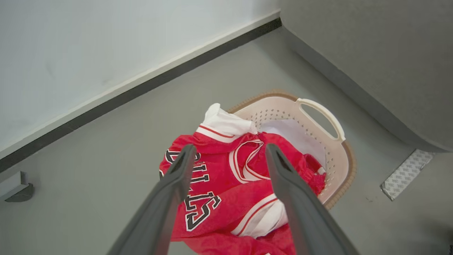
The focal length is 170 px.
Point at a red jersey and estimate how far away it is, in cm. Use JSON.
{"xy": [219, 177], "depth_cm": 33.3}
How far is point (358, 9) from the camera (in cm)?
32.6
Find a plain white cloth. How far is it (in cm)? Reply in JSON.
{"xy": [293, 134], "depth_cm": 41.0}
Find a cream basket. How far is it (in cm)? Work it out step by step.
Position in the image: (332, 156)
Endpoints: (262, 94), (351, 181)
Apparent size = √((351 − 262)² + (181 − 94)²) = 124 px
True size ≈ 22.7 cm
Distance = focal length × true size ÷ apparent size = 170 × 22.7 ÷ 124 = 31.1 cm
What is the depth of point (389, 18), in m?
0.291
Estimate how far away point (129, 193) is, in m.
0.453
